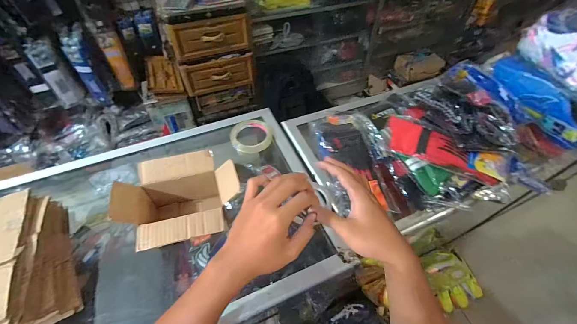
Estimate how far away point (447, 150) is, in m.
0.53
